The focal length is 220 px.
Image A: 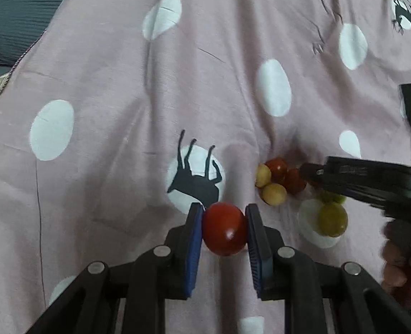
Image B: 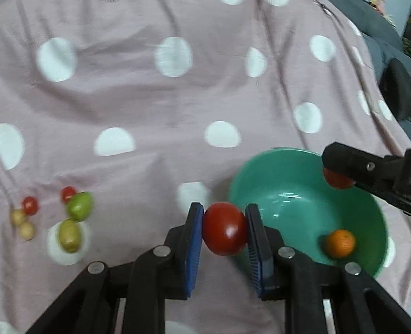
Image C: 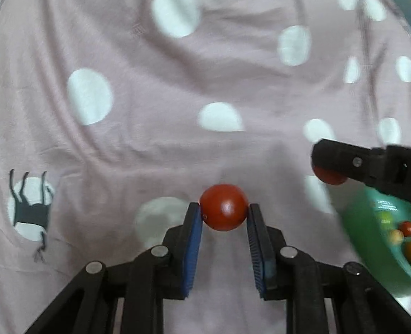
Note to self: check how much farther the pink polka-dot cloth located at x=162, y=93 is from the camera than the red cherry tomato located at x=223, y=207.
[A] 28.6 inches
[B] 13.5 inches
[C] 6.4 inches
[C] 6.4 inches

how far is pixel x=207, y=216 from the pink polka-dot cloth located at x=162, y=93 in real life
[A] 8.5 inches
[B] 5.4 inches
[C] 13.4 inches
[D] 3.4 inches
[A] 8.5 inches

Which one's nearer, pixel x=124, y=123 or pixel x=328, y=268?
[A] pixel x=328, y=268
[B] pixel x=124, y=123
[A] pixel x=328, y=268

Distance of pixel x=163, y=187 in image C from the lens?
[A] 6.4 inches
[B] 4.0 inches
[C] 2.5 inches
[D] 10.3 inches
[D] 10.3 inches

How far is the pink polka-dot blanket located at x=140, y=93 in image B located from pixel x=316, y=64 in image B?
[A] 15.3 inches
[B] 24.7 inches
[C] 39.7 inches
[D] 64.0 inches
[A] 15.3 inches

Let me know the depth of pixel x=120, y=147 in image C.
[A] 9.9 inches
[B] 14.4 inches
[A] 9.9 inches

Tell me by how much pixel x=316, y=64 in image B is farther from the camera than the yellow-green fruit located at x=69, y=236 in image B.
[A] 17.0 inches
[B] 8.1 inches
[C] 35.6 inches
[B] 8.1 inches

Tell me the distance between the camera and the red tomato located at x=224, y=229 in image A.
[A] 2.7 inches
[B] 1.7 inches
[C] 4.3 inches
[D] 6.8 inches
[C] 4.3 inches

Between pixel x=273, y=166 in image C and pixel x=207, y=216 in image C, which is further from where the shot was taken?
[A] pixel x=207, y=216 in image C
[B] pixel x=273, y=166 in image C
[B] pixel x=273, y=166 in image C

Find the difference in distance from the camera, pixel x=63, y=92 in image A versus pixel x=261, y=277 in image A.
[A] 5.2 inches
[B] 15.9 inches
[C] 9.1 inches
[A] 5.2 inches

